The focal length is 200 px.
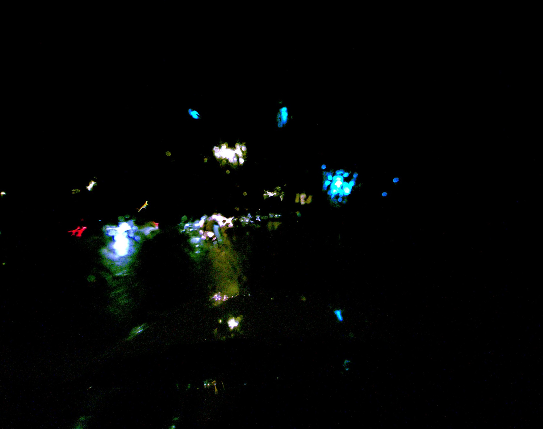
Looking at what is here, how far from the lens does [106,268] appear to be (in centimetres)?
634

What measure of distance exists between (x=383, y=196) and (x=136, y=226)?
2090cm

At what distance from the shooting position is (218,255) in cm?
822

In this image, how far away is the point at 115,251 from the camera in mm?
9693

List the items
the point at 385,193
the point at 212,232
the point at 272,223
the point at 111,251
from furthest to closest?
the point at 272,223 > the point at 212,232 > the point at 111,251 > the point at 385,193

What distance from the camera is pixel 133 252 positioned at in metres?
9.04

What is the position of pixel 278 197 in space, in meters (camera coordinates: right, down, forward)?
(1.10, -5.14, 68.86)

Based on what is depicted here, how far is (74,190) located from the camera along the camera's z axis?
2462 centimetres

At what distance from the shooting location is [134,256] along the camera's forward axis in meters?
8.12

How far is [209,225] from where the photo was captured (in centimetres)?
2826

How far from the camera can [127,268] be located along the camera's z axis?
644 cm

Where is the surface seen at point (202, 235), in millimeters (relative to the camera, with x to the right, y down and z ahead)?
(-6187, 1900, 17355)

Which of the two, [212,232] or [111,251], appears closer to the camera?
[111,251]

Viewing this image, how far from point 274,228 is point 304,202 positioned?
153 ft

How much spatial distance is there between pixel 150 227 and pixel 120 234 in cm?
310

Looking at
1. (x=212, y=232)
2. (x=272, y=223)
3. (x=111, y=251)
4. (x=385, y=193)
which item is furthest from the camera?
(x=272, y=223)

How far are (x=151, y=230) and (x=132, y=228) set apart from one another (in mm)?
2700

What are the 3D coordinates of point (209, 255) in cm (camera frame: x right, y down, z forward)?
(-266, 168, 822)

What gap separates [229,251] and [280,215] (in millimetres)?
60017

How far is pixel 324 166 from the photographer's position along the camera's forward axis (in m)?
8.10

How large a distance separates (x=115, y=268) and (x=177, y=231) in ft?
37.0
